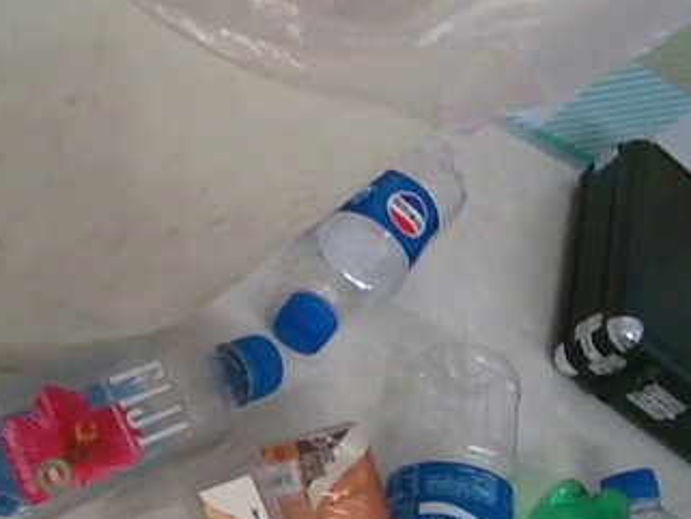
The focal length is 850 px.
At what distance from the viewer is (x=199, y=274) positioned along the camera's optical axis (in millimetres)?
301

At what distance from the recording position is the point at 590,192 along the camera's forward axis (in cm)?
66.2

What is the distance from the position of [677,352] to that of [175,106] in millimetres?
436

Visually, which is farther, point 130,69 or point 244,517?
point 244,517

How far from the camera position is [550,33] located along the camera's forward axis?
20.5 centimetres

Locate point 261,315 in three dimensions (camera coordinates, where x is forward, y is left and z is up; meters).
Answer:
(0.453, 0.046, -0.030)

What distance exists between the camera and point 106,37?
189 mm

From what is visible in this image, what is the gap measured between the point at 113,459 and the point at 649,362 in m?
0.360

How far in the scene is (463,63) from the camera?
8.12 inches

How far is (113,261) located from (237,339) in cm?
13.0

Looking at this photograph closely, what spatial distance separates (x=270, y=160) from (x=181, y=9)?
2.41 inches

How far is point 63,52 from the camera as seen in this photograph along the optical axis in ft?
0.639

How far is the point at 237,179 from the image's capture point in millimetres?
238

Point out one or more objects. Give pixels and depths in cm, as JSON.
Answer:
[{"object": "red-labelled bottle", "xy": [82, 440], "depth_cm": 30.5}, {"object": "blue-capped bottle", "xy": [362, 246], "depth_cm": 45.3}]

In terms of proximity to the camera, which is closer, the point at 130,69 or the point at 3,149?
the point at 130,69

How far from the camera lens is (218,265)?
0.976ft

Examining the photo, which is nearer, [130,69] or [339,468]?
[130,69]

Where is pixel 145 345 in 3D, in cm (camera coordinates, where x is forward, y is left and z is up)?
(34.4, 8.3, -3.6)
